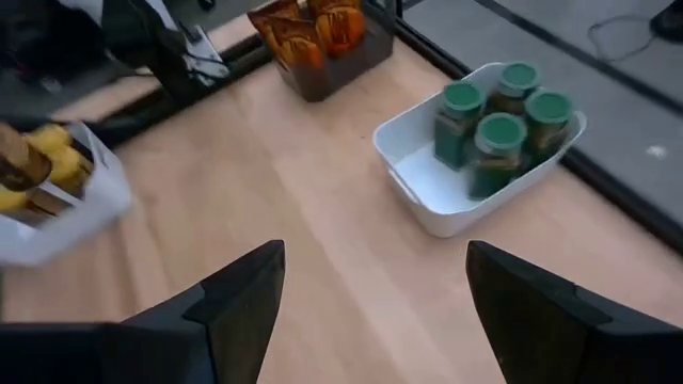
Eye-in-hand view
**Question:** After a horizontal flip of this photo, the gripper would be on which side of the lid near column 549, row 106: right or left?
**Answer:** right

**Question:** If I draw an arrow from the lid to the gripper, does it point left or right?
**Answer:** left

